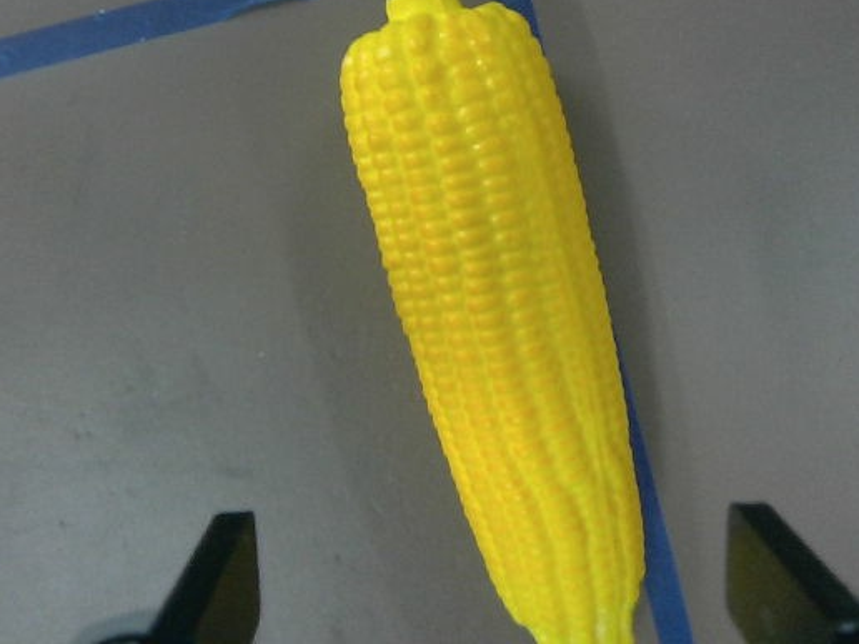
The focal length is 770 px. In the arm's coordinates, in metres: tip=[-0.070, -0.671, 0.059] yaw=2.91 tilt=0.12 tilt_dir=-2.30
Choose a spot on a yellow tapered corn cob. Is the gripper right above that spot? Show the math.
Yellow tapered corn cob: pixel (453, 115)
Where the gripper would land: (476, 494)
Error right in the image ≈ -0.004 m
Error up in the image ≈ 0.086 m
Image right, in the arm's axes = (cos(yaw), sin(yaw)) = (cos(2.91), sin(2.91)) = (-0.973, 0.230)
Image up, in the arm's axes = (-sin(yaw), cos(yaw)) = (-0.230, -0.973)
Move = error right × image right + error up × image up = -0.004 × (-0.973, 0.230) + 0.086 × (-0.230, -0.973) = (-0.016, -0.085) m
New position = tip + move = (-0.070, -0.671) + (-0.016, -0.085) = (-0.086, -0.756) m
Length of the move = √((-0.016)² + (-0.085)²) = 0.086 m
Lined up (within 0.02 m)? 0.086 ≥ 0.02, so no
